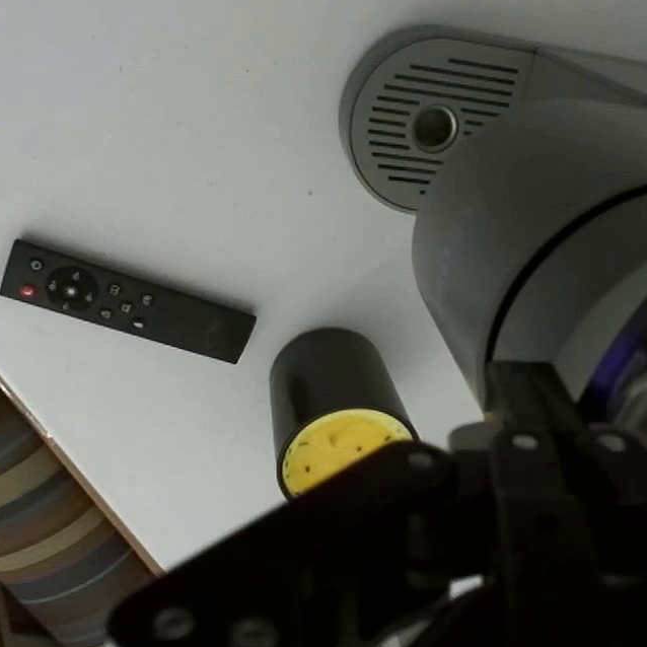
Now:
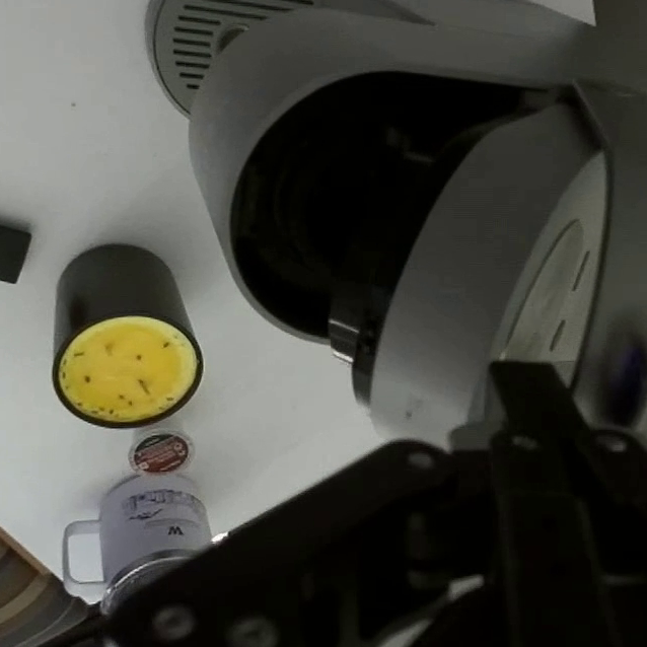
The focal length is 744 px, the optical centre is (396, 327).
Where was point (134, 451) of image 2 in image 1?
hidden
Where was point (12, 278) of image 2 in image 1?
[234, 359]
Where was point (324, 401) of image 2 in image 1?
hidden
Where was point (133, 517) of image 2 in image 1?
hidden
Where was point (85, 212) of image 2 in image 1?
[306, 296]
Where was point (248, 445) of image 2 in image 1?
hidden
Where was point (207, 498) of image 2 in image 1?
hidden
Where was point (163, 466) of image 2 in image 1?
hidden
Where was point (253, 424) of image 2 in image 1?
hidden
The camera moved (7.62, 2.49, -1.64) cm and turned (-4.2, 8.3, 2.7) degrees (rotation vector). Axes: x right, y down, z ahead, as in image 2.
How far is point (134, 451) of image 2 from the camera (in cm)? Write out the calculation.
Same point in image 1: hidden, so can't triangulate
Estimated depth ≈ 57.2 cm
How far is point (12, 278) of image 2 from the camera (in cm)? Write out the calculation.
Same point in image 1: (234, 359)
Lens distortion: small
With the camera's turn undone = (234, 359) rotated by (4.2, -8.3, -2.7) degrees = (117, 315)
Disparity in x = 117 - 12 = 105 px
Pixels from centre = 117 - 396 = -279 px
Depth = (focal length * move right - pixels from centre * move ahead) / disparity = (744 * 7.62 - (-279) * (-1.64)) / 105 = (5669.28 - 457.56) / 105 = 5211.72 / 105 = 49.6 cm
